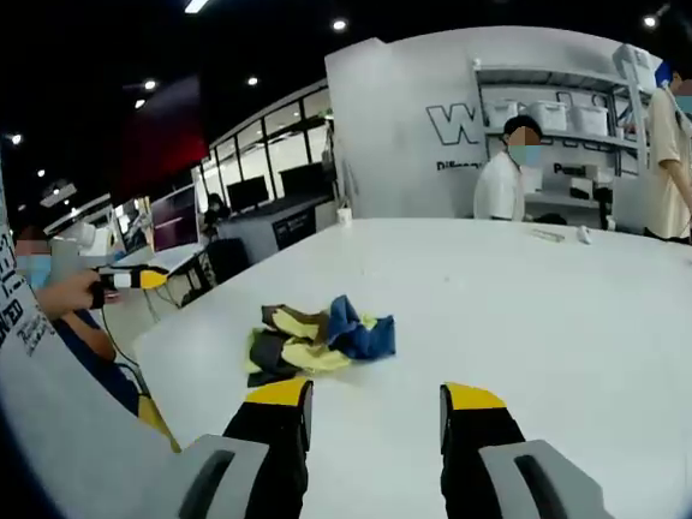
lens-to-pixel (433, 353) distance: 36.3cm
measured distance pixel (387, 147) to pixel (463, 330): 271.6cm
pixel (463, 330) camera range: 39.6cm
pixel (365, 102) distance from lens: 261.3cm
